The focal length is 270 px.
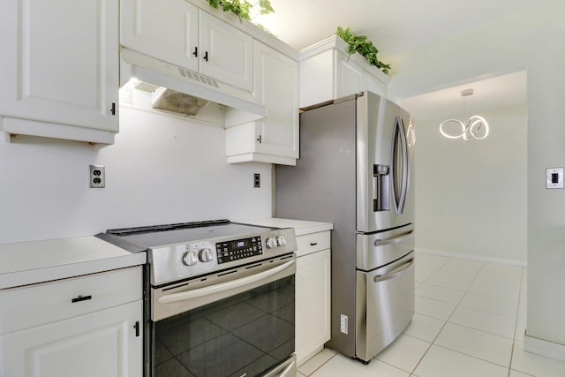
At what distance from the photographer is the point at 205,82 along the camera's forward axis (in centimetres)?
146

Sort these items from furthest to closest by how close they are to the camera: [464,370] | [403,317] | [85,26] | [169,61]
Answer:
[403,317] → [464,370] → [169,61] → [85,26]

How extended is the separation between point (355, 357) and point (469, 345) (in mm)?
963

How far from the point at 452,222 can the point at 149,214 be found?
4872 millimetres

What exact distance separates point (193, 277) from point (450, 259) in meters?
4.78

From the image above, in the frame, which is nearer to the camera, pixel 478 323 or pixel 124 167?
pixel 124 167

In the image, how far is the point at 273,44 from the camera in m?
2.06

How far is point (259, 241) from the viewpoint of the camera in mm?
1456

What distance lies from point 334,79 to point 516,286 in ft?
11.2

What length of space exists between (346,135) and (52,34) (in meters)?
1.66

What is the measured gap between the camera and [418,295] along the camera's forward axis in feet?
10.3

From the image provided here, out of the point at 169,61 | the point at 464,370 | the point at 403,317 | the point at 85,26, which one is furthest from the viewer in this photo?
the point at 403,317

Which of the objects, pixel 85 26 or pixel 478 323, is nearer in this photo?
pixel 85 26

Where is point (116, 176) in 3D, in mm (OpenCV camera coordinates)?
(-942, -70, 1563)

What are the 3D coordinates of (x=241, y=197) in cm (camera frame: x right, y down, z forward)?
(-33, 7, 223)

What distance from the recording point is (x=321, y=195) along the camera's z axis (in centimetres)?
211

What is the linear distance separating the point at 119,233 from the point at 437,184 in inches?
197

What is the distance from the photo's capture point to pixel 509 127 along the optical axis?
13.9 feet

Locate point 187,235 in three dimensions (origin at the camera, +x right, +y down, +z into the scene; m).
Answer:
(-0.50, 0.25, 1.44)

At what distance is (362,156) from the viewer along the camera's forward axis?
6.18ft

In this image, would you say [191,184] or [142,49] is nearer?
[142,49]

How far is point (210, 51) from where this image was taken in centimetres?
167

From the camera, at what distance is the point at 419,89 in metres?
2.67
